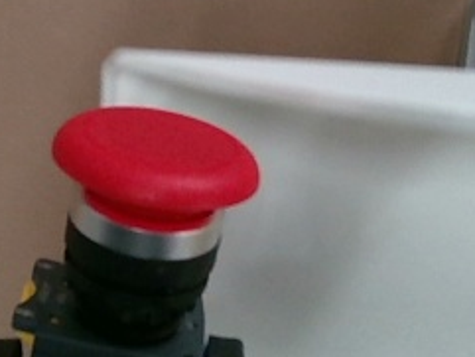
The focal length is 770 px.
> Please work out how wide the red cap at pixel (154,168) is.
roughly 0.038 m
